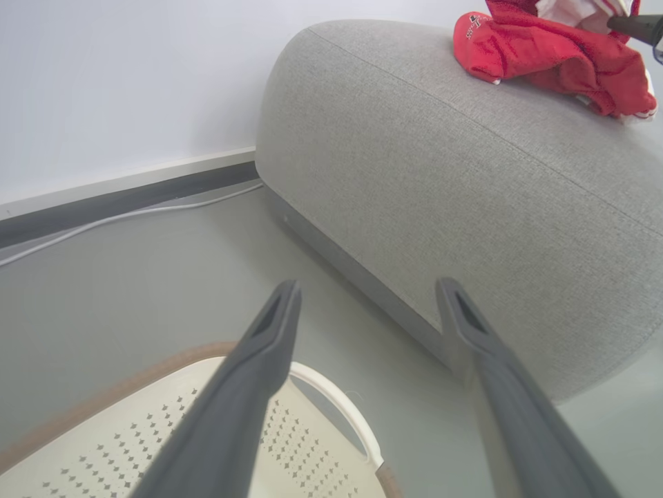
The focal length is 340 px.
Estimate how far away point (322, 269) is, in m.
0.599
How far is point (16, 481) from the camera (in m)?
0.196
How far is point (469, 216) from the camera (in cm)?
33.9
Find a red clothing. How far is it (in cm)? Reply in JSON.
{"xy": [554, 55], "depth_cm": 32.5}
